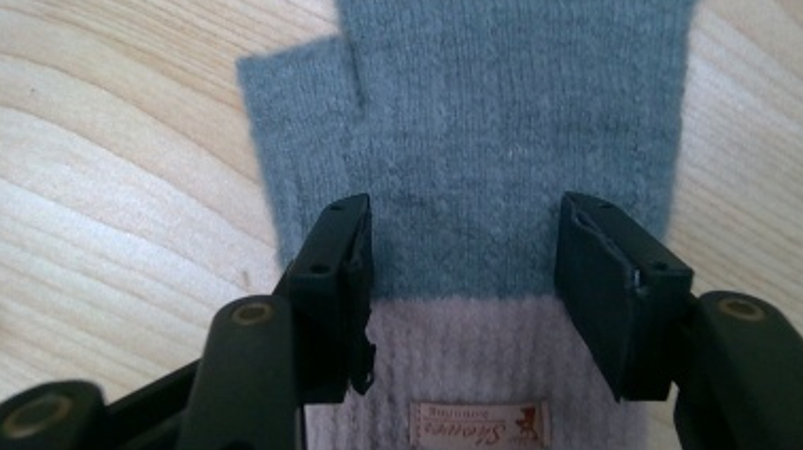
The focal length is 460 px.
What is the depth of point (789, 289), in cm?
12.1
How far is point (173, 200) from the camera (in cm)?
12.2
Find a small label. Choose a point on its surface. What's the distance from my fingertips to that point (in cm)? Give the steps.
Where the fingertips would meet: at (462, 232), depth: about 11.2 cm
Small label: at (459, 427), depth: about 9.8 cm
Forward = object depth - fingertip depth = 9.8 - 11.2 = -1.4 cm
Right of the fingertips: about -0.2 cm
Down from the fingertips: about 4.1 cm
Straight-line distance = sqrt(forward^2 + right^2 + down^2) = sqrt((-1.4)^2 + (-0.2)^2 + 4.1^2) = 4.3 cm
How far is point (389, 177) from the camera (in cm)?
10.0
